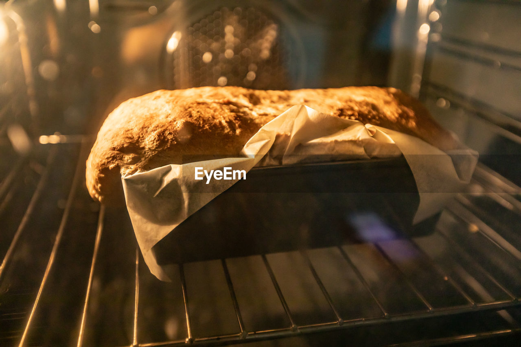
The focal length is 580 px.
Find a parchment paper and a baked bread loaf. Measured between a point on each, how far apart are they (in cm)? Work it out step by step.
Parchment paper: at (288, 147), depth ≈ 46.9 cm
Baked bread loaf: at (229, 125), depth ≈ 48.5 cm
Difference across the image ≈ 5.2 cm
Depth difference = 48.5 - 46.9 = 1.6 cm
Total distance = √(difference across the image² + depth difference²) = √(5.2² + 1.6²) = 5.4 cm
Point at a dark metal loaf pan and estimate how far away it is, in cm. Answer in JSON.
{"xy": [300, 211], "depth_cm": 47.8}
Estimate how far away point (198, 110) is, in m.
0.491
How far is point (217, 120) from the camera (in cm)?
48.6
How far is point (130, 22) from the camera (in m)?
0.584
